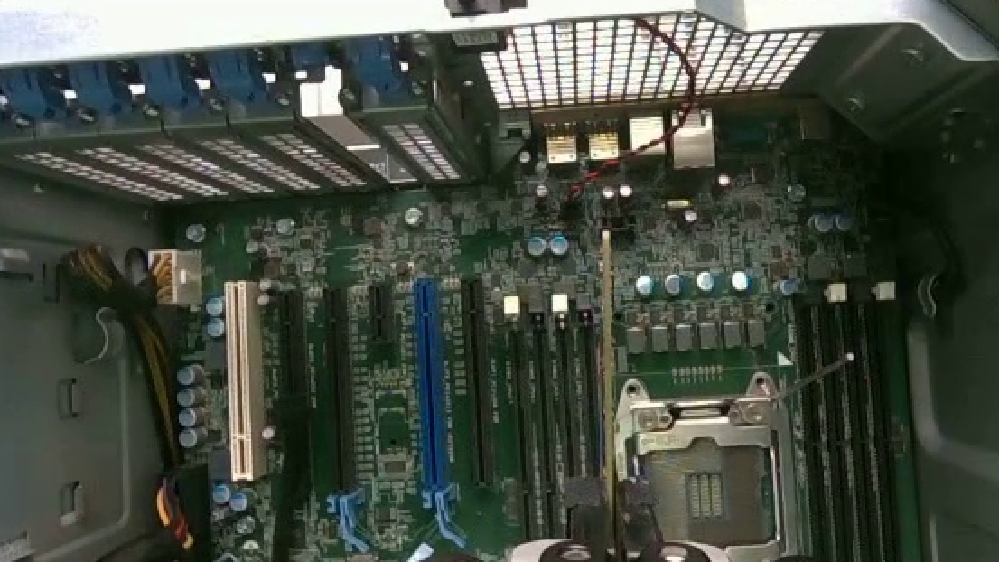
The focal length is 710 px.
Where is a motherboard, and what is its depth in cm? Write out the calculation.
Position in the image: (396, 396)
Edges: (180, 393), (901, 346)
Size in the image = √((901 − 180)² + (393 − 346)²) = 723 px
Actual size ≈ 32.0 cm
Distance = focal length × actual size / size in the image = 710 × 32.0 / 723 = 31.4 cm
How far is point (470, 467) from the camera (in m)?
0.315
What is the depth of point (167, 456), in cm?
31.5
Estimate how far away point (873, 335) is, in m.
0.312
